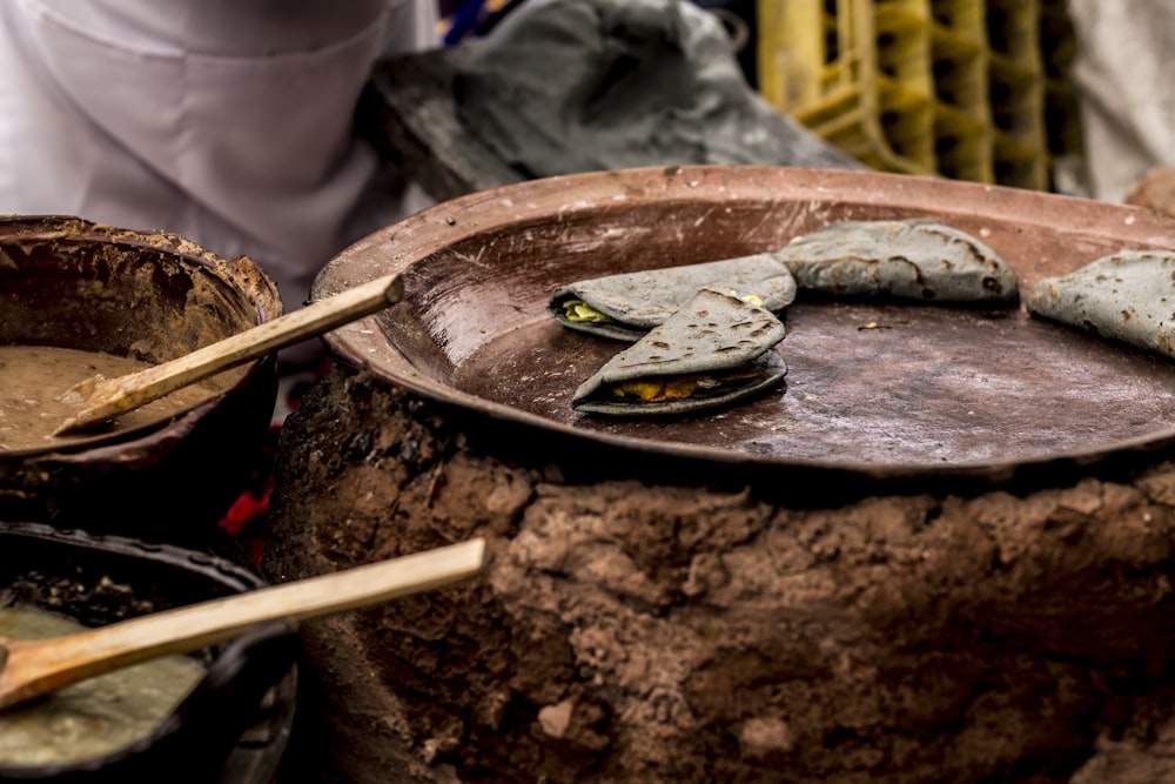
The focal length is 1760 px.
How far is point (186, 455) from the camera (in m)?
0.94
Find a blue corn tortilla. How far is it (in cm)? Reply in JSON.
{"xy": [665, 295], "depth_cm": 113.8}
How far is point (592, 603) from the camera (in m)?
0.91
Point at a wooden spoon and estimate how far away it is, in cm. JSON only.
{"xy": [225, 353], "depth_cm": 94.8}
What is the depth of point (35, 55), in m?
1.43
